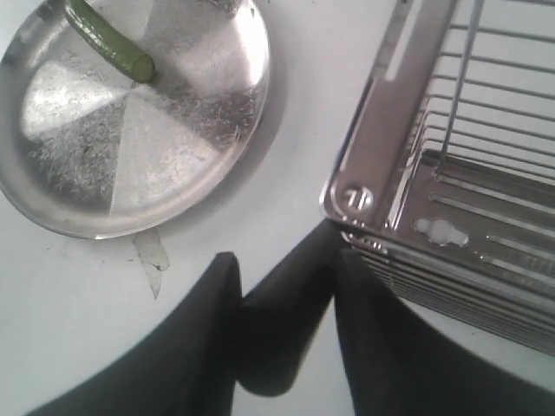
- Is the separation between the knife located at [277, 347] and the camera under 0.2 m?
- yes
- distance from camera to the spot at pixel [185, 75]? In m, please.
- Its depth is about 0.352 m.
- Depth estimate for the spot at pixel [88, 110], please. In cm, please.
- The camera is 36.3 cm from the spot at pixel [88, 110].
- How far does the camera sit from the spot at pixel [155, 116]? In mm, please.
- That's 347 mm.
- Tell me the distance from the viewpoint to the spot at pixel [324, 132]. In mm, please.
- Close to 313 mm.
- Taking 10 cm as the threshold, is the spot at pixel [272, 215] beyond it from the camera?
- yes
